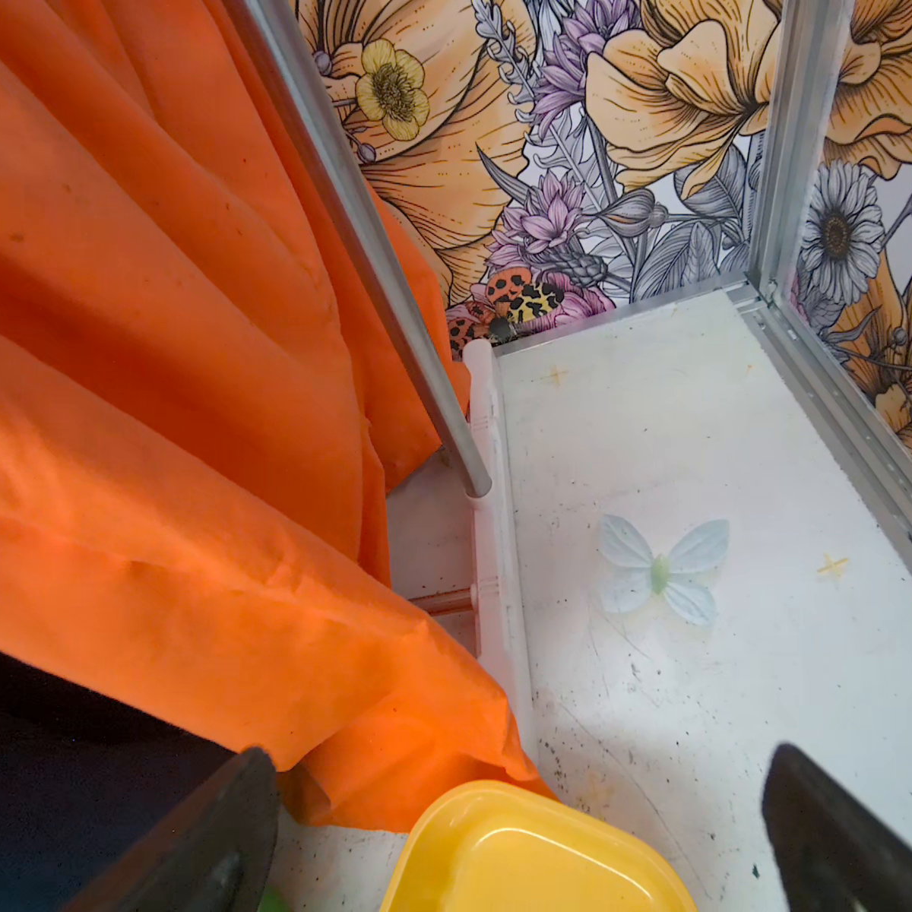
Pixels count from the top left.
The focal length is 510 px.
In the pointing direction, the distance still to close between the jaws and the yellow tray @ (x=503, y=850) is 0.13 meters.
The horizontal and vertical correction to target the yellow tray @ (x=503, y=850) is 0.01 meters to the left and 0.25 meters down.
